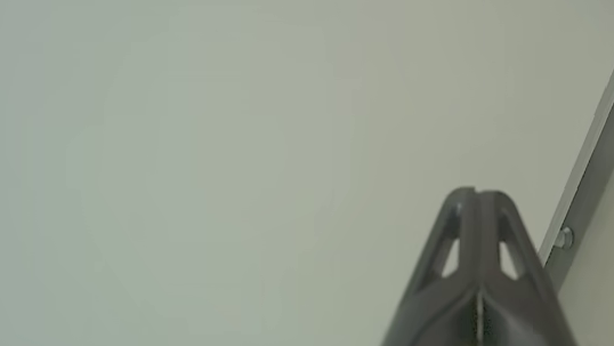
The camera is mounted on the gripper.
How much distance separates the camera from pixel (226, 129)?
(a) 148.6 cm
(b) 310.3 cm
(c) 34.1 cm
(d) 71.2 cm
d
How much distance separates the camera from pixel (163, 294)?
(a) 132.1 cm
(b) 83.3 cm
b
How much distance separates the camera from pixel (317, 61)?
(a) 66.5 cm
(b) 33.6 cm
a
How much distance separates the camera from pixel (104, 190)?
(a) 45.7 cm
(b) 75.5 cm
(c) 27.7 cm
b
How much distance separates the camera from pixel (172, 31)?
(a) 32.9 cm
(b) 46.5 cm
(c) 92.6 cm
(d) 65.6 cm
d
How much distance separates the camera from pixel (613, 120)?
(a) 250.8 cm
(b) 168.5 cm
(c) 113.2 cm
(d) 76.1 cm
d
